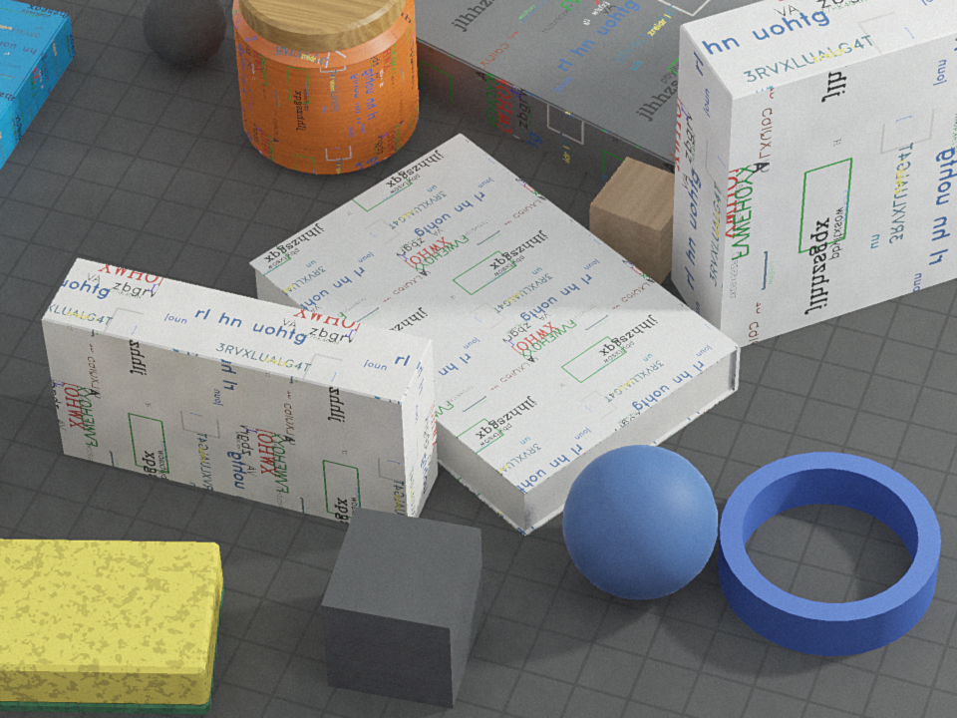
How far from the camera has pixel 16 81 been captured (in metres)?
1.603

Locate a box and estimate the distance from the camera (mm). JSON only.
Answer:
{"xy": [241, 394], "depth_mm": 1398}

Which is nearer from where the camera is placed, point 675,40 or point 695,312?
point 695,312

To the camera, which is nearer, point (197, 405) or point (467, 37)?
point (197, 405)

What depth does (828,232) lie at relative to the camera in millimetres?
1475

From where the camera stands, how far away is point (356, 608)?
1.336 metres

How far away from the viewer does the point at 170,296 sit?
4.635ft

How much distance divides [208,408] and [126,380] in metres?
0.039

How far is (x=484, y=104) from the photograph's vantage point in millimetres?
1608

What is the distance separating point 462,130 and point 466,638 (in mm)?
335

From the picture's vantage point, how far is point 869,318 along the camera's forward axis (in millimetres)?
1519

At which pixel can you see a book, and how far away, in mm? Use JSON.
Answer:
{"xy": [508, 324], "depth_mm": 1480}

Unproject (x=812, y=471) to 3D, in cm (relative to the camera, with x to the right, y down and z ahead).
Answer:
(14.7, 4.9, 142.5)

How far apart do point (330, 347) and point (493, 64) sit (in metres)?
0.259

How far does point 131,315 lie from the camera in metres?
1.405

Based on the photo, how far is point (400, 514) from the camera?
4.664ft

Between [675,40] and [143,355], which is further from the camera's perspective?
[675,40]

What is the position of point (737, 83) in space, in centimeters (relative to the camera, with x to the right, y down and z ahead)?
(11.1, -11.9, 139.5)

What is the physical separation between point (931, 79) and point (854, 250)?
99 mm
